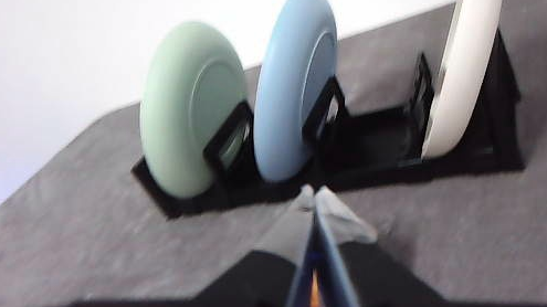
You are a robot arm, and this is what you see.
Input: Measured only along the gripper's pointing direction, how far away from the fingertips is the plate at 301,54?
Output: Around 0.289 m to go.
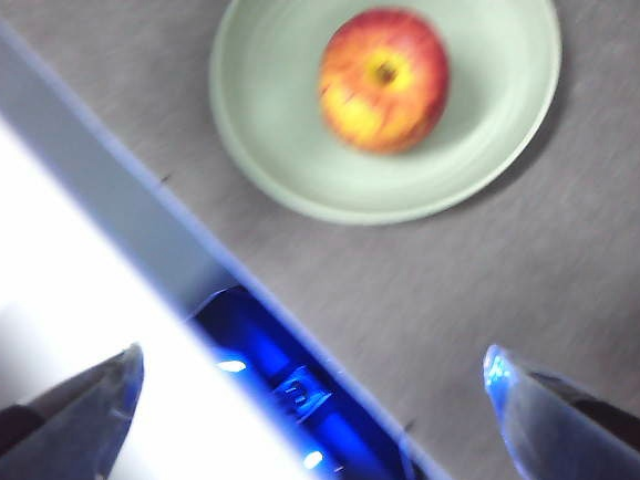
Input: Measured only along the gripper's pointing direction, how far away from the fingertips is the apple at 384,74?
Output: Around 0.149 m to go.
